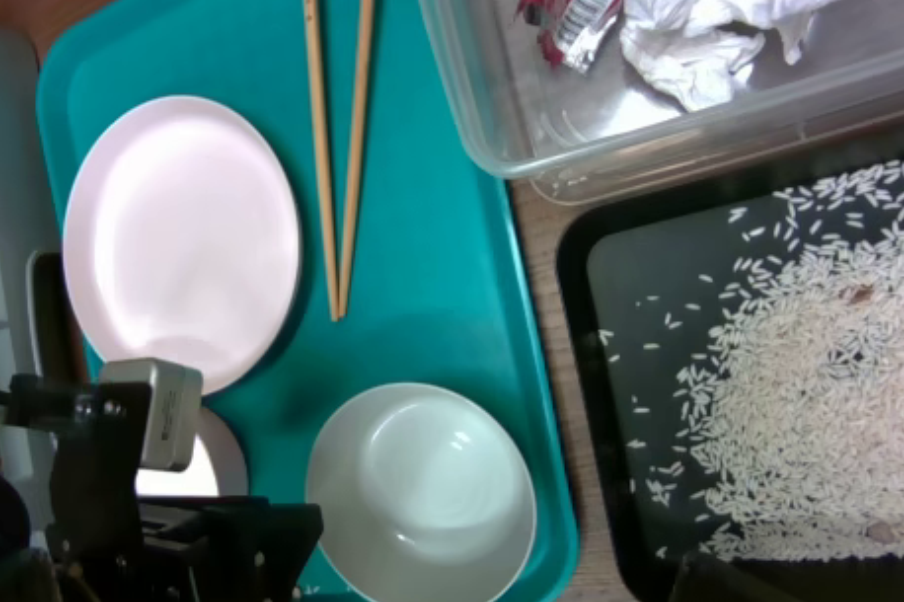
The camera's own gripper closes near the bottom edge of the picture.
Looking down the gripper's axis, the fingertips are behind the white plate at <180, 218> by 34.2 cm.
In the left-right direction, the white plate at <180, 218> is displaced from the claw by 12.0 cm to the left.
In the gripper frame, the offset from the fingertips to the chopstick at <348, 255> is 0.9 cm to the left, 3.2 cm down and 28.4 cm forward.
